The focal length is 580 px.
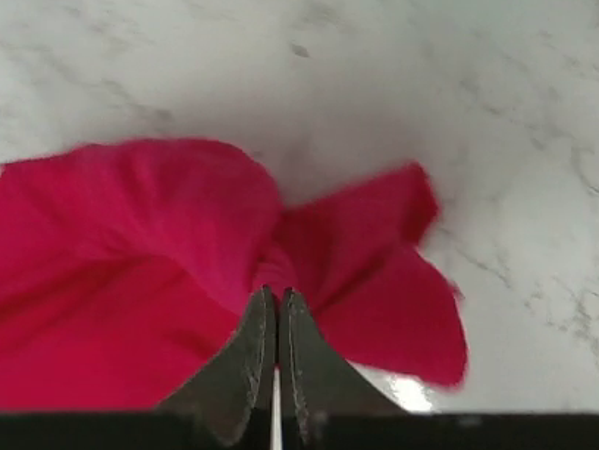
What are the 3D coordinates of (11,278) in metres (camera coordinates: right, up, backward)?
(-0.215, -0.040, -0.420)

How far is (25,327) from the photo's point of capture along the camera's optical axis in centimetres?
42.1

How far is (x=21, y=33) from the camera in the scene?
538 mm

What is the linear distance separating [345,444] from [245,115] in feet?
1.348

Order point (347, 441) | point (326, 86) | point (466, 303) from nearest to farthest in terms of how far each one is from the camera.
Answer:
point (347, 441)
point (466, 303)
point (326, 86)

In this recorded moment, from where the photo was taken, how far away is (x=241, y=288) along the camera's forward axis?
29.1 centimetres

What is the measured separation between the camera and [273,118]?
16.57 inches

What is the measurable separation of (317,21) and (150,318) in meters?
0.247

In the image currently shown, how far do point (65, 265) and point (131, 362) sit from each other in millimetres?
87

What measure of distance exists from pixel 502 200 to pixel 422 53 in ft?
0.352

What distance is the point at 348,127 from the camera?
395 millimetres

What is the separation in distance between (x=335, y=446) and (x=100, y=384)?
1.426 feet

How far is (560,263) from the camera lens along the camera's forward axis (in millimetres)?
341

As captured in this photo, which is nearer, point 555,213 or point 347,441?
point 347,441

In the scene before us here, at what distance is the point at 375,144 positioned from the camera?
1.273 ft

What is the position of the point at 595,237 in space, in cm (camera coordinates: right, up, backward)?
(17.0, -0.7, -33.2)

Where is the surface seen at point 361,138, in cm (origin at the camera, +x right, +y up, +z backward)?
(4.2, 5.8, -39.2)

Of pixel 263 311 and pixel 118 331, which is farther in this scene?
pixel 118 331

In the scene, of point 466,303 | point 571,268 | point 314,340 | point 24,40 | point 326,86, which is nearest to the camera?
point 314,340

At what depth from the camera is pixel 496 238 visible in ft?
1.168

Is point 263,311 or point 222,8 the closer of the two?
point 263,311

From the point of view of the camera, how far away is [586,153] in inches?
13.07

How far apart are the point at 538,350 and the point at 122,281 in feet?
0.951
